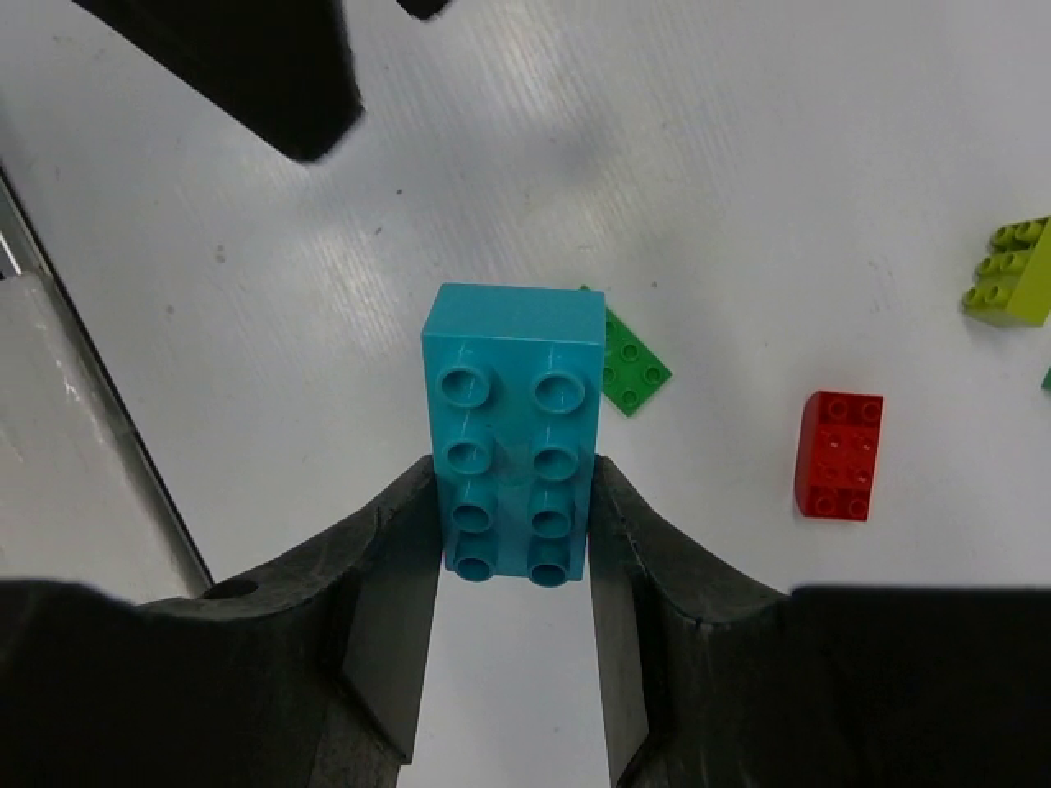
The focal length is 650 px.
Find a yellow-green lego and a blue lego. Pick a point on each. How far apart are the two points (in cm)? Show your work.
Yellow-green lego: pixel (1009, 294), depth ≈ 29.5 cm
Blue lego: pixel (513, 353), depth ≈ 11.1 cm
Offset across the image ≈ 22.5 cm
Depth offset = 29.5 - 11.1 = 18.4 cm
Total distance = √(offset across the image² + depth offset²) = √(22.5² + 18.4²) = 29.1 cm
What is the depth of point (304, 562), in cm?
8.6
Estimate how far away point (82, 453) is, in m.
0.34
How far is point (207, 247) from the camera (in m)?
0.33
